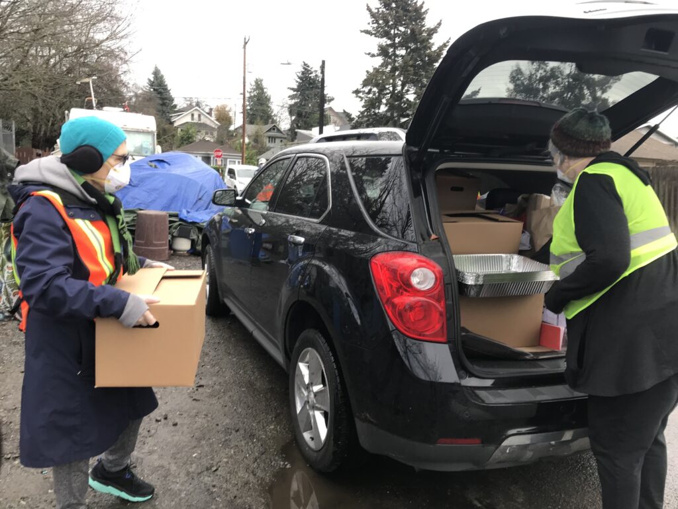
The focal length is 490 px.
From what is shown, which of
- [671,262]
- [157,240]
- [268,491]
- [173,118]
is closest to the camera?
[671,262]

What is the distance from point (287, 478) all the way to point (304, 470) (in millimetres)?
104

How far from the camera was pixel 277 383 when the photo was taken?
151 inches

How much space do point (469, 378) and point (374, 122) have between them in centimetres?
3028

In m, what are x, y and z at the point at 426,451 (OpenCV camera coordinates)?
(0.36, 0.82, 2.04)

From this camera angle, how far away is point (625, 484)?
189 cm

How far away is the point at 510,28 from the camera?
177 centimetres

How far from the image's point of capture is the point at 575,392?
2.15 metres

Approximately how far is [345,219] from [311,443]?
1241 millimetres

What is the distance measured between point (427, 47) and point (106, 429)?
32208 millimetres

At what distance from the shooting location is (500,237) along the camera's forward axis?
2938 mm

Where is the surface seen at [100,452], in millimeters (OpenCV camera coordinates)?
(-973, 806, 1991)

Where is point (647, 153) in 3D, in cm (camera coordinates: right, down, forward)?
(1386, -453, 2191)

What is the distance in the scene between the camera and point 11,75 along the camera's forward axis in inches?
516

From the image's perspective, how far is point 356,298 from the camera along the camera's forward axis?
2.25m

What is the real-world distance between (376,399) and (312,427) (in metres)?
0.70

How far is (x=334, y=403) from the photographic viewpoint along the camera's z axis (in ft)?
7.93

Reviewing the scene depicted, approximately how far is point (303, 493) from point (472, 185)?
2.11 metres

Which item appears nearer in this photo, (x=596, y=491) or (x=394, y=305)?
(x=394, y=305)

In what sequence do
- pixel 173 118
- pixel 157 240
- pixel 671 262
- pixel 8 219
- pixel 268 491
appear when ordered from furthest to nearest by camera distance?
pixel 173 118, pixel 157 240, pixel 8 219, pixel 268 491, pixel 671 262

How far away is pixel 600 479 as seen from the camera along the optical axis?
1.96m

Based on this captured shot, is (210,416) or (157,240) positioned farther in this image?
(157,240)

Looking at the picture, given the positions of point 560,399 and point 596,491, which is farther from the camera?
point 596,491
